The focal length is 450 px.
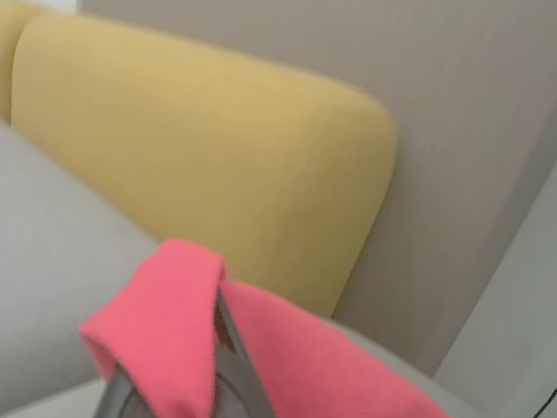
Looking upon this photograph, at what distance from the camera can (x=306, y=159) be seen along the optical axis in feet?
2.374

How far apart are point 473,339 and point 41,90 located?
130.3 cm

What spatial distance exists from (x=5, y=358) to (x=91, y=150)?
0.682 meters

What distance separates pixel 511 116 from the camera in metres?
0.819

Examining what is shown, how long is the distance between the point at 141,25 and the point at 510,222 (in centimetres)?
114.3

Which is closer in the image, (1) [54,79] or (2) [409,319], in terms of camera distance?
(2) [409,319]

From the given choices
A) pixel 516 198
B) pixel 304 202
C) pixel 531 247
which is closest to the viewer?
pixel 304 202

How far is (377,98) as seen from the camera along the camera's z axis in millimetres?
953

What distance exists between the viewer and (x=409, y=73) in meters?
0.913

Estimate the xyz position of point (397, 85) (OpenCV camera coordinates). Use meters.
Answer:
(0.216, -0.230, 0.929)

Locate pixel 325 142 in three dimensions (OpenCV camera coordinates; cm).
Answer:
(6.8, -10.1, 73.1)

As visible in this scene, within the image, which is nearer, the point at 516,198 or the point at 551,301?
the point at 516,198

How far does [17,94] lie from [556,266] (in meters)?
1.493

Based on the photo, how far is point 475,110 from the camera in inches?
33.49

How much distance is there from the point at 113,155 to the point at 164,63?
0.233 metres

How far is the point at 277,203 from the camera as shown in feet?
2.413

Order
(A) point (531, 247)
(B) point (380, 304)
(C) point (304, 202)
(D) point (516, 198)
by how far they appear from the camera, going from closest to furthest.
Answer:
1. (C) point (304, 202)
2. (D) point (516, 198)
3. (B) point (380, 304)
4. (A) point (531, 247)

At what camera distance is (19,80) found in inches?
50.78

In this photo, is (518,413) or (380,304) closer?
(380,304)

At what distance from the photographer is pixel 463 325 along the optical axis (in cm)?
114.8

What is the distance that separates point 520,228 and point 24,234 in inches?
39.76

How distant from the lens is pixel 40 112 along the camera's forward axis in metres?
1.214

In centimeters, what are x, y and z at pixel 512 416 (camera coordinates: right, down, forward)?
(53.5, 48.2, 111.5)
